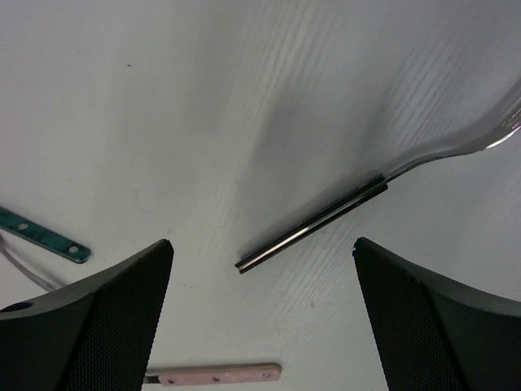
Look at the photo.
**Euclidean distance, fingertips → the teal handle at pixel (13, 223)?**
22.9 centimetres

